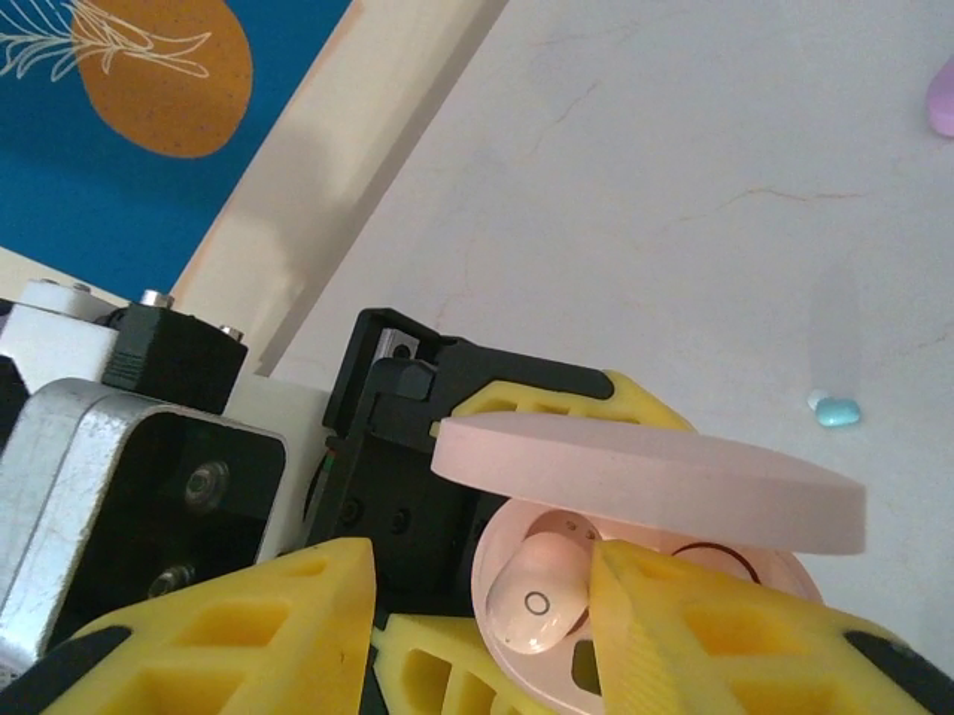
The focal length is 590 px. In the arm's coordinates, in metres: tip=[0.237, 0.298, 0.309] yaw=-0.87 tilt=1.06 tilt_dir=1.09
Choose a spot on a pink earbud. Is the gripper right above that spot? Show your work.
Pink earbud: pixel (534, 601)
Going straight down, the gripper lands at: (503, 571)
Gap right in the image ≈ 0.005 m
Gap up in the image ≈ -0.005 m
Image right, in the arm's axes = (cos(yaw), sin(yaw)) = (cos(-0.87), sin(-0.87)) = (0.645, -0.764)
Image up, in the arm's axes = (-sin(yaw), cos(yaw)) = (0.764, 0.645)
Move = gap right × image right + gap up × image up = 0.005 × (0.645, -0.764) + (-0.005) × (0.764, 0.645) = (-0.001, -0.007) m
Goal = tip + move = (0.237, 0.298) + (-0.001, -0.007) = (0.236, 0.291) m
Length of the move = √((-0.001)² + (-0.007)²) = 0.007 m
Lined up (within 0.02 m)? 0.007 < 0.02, so yes
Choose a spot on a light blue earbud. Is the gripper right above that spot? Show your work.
Light blue earbud: pixel (835, 410)
Going straight down, the gripper lands at: (503, 571)
Gap right in the image ≈ 0.050 m
Gap up in the image ≈ 0.112 m
Image right, in the arm's axes = (cos(yaw), sin(yaw)) = (cos(-0.87), sin(-0.87)) = (0.645, -0.764)
Image up, in the arm's axes = (-sin(yaw), cos(yaw)) = (0.764, 0.645)
Move = gap right × image right + gap up × image up = 0.050 × (0.645, -0.764) + 0.112 × (0.764, 0.645) = (0.118, 0.034) m
Goal = tip + move = (0.237, 0.298) + (0.118, 0.034) = (0.355, 0.332) m
Length of the move = √(0.118² + 0.034²) = 0.123 m
Lined up (within 0.02 m)? 0.123 ≥ 0.02, so no
